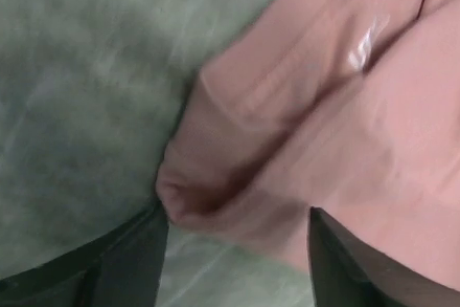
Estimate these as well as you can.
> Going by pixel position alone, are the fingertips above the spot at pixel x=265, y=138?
no
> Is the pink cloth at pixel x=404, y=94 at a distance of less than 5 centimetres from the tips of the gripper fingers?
no
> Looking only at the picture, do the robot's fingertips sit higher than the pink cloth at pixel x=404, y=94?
no
